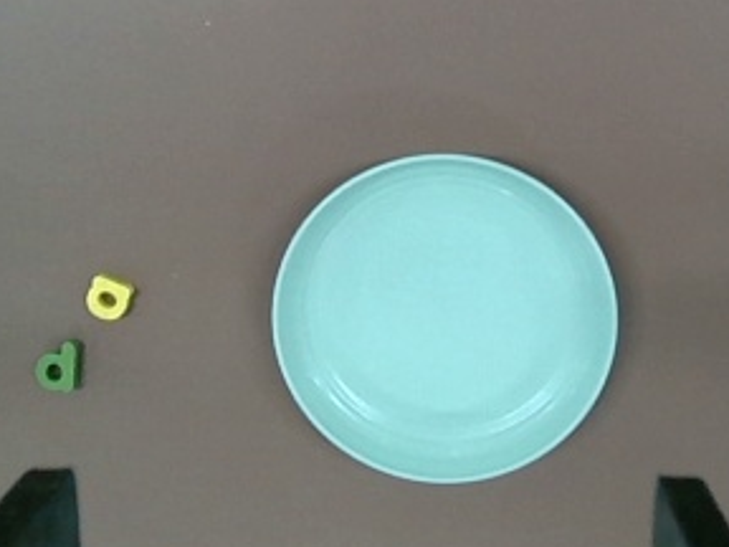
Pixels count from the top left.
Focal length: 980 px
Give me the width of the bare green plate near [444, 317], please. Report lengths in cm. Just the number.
20.1
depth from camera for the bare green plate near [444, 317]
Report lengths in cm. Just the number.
58.5
